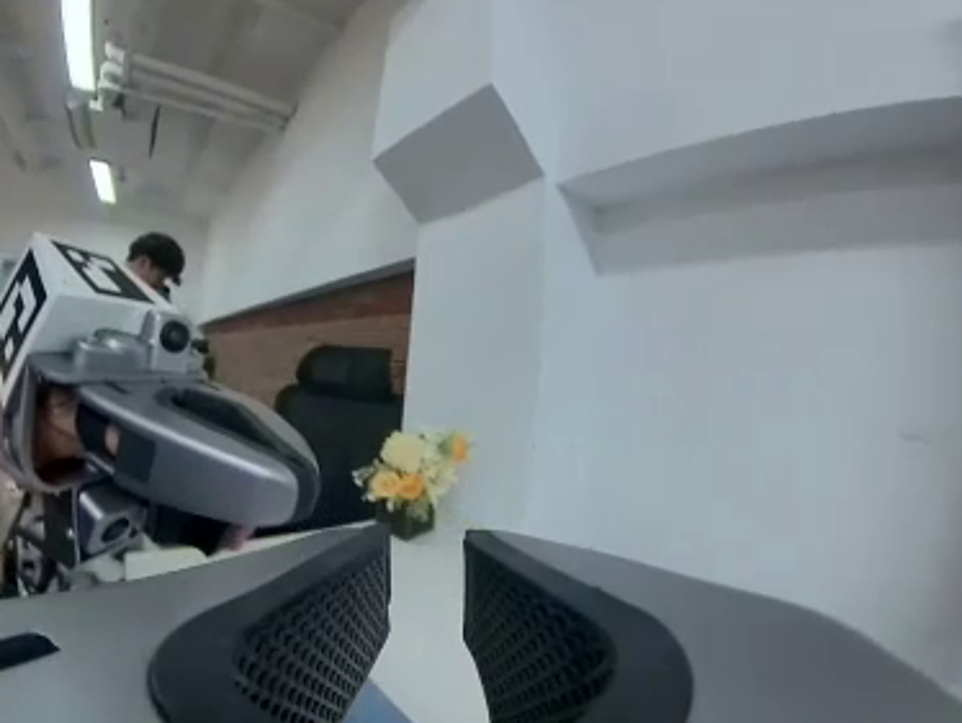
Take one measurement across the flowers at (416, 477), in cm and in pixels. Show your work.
True span ≈ 12.8 cm
Endpoints: (377, 458), (448, 493)
Apparent span = √((448 − 377)² + (493 − 458)²) = 79 px
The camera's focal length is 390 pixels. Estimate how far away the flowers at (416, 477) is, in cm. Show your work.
Distance from the camera = focal length × true span / apparent span = 390 × 12.8 / 79 = 63.2 cm
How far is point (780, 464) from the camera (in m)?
0.48
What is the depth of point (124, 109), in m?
2.24
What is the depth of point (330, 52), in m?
2.02
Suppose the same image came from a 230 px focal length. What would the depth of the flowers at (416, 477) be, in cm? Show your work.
Distance from the camera = focal length × true span / apparent span = 230 × 12.8 / 79 = 37.3 cm
